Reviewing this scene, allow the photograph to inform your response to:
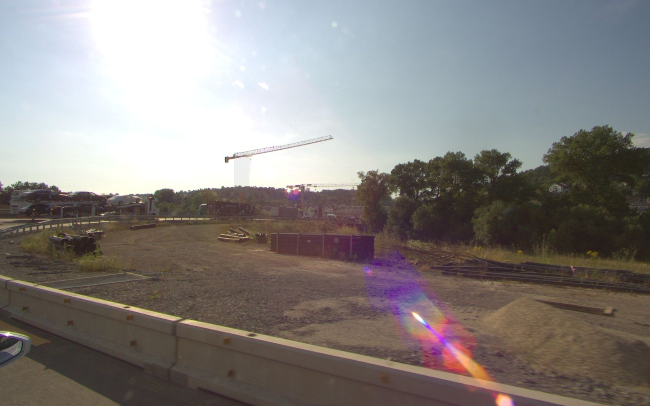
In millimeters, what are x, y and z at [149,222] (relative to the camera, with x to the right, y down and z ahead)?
(-25604, 1909, 48265)

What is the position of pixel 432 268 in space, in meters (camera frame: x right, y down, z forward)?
(3.87, 2.04, 11.96)

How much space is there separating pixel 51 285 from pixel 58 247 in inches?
405

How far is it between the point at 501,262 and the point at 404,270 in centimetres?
556

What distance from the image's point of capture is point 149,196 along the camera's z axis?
58.8 m

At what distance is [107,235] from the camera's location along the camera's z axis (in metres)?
33.6

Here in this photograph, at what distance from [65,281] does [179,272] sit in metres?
2.98

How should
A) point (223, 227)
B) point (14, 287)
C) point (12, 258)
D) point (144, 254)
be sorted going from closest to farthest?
point (14, 287), point (12, 258), point (144, 254), point (223, 227)

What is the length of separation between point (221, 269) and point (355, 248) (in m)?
5.74

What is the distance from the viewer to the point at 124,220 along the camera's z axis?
4615 centimetres

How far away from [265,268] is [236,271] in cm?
119

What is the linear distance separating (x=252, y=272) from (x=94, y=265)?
4.71m

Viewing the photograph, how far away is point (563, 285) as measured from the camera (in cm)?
944

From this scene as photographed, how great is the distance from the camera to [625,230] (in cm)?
7440

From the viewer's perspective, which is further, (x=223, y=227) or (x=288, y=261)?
(x=223, y=227)

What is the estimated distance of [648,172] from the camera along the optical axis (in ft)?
256

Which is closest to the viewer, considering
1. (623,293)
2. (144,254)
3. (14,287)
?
(14,287)

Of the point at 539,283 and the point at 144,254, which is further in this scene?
the point at 144,254

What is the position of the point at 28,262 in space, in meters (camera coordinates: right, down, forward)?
(-9.77, 1.70, 10.95)

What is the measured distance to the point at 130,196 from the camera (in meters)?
55.2

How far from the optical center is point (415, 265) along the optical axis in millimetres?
13101

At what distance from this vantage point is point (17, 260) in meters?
11.0
